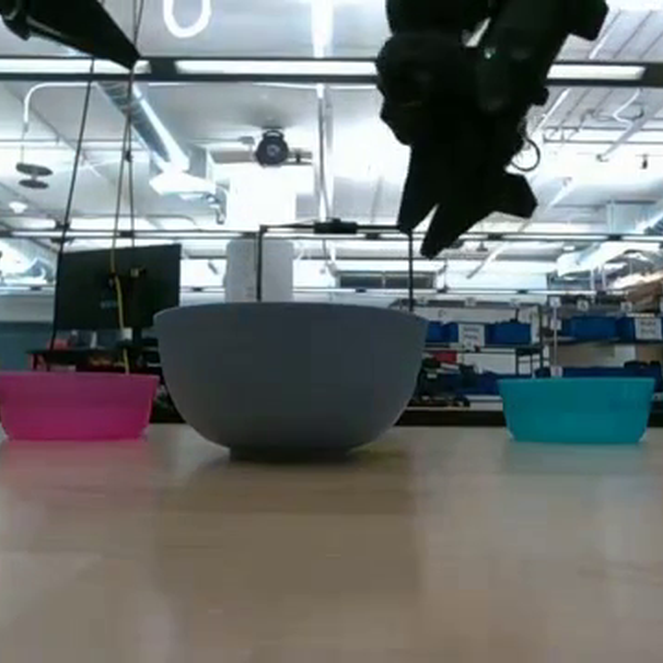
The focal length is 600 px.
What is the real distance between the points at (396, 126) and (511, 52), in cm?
10.2
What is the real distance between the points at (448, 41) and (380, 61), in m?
0.045
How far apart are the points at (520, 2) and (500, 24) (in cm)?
2.0
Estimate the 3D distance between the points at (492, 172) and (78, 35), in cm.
32.0
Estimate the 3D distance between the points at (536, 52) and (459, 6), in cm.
6.7
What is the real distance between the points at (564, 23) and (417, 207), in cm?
17.0
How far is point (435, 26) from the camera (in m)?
0.452
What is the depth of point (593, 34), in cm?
44.4
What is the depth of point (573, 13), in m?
0.428
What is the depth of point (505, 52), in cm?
41.3
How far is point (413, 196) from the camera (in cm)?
41.1
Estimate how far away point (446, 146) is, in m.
0.406
